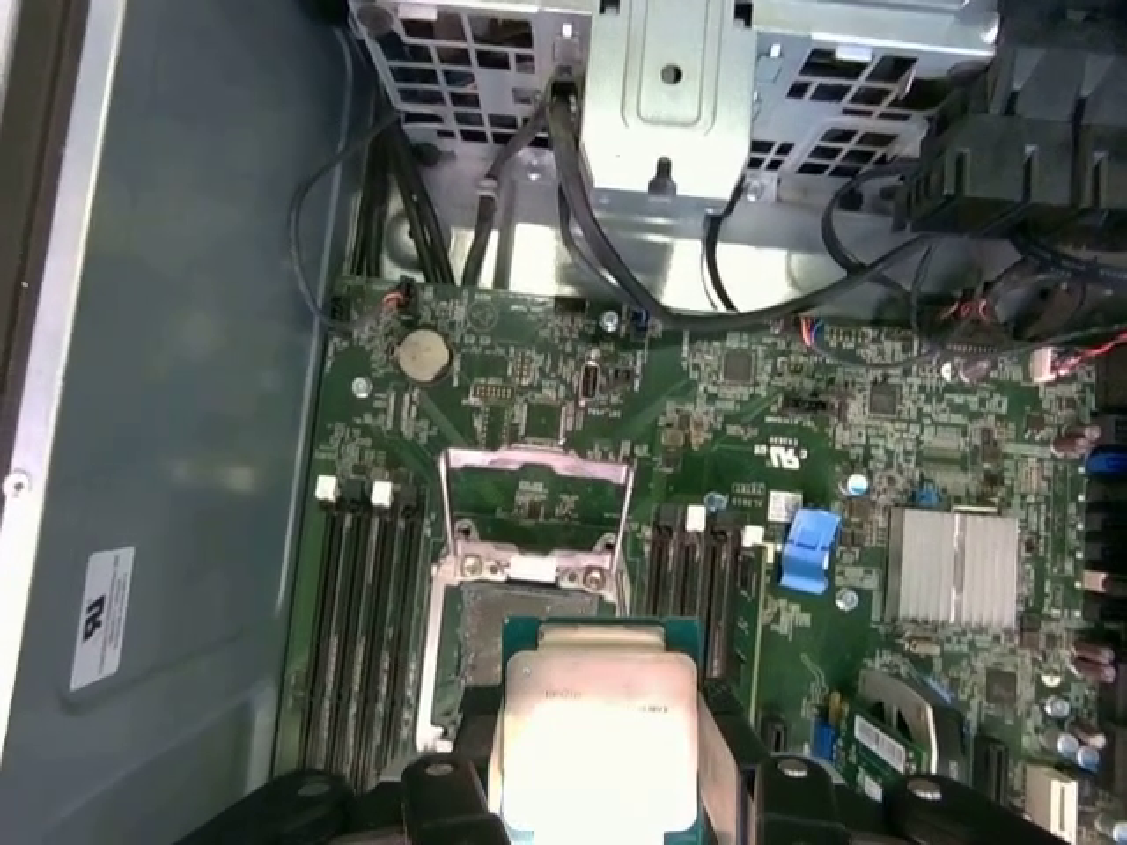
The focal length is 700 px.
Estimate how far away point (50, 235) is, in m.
0.125
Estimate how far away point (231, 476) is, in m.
0.214
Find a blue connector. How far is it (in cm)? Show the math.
Position in the image: (807, 546)
Edges: (802, 593), (816, 509)
Span in the image = √((816 - 802)² + (593 - 509)²) = 85 px
Real span ≈ 3.2 cm
Depth = focal length · real span / span in the image = 700 · 3.2 / 85 = 26.4 cm
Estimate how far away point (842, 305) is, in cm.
28.8
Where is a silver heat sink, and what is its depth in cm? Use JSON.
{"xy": [951, 567], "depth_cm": 25.7}
